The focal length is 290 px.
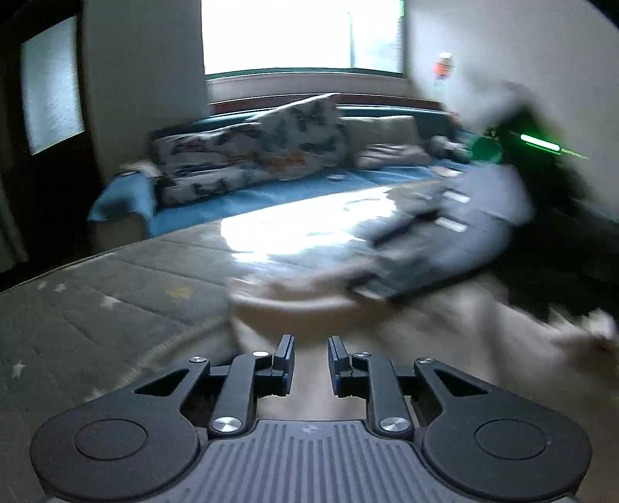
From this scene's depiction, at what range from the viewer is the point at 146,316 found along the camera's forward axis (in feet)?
0.749

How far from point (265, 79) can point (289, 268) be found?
2.283 meters

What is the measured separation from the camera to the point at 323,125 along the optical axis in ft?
5.145

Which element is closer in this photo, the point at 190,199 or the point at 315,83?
the point at 190,199

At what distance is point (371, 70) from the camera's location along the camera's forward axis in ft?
7.310

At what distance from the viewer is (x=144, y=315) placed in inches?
9.04

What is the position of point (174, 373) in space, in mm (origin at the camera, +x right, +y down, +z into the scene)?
(-46, 34, 85)

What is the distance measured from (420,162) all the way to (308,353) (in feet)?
5.992

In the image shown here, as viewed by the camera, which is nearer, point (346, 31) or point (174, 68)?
point (174, 68)

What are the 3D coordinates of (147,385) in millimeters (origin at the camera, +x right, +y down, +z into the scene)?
(-52, 36, 75)

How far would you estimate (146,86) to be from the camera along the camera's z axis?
1231mm

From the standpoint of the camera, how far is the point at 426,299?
23.1 centimetres

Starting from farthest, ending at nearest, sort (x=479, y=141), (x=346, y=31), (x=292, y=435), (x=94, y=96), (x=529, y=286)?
(x=346, y=31) → (x=479, y=141) → (x=94, y=96) → (x=529, y=286) → (x=292, y=435)

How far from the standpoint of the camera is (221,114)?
1.576 metres

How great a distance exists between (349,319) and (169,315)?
0.156 metres

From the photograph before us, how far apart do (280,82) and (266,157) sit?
103.4 cm

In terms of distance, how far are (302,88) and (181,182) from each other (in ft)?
4.787

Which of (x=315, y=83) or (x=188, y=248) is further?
(x=315, y=83)

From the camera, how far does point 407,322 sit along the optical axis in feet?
0.706

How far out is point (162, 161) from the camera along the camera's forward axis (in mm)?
1325

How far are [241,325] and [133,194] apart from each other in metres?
1.026

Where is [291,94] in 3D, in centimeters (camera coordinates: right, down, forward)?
(-14.5, -132.0, 183.7)

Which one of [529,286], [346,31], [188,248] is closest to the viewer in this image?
[529,286]
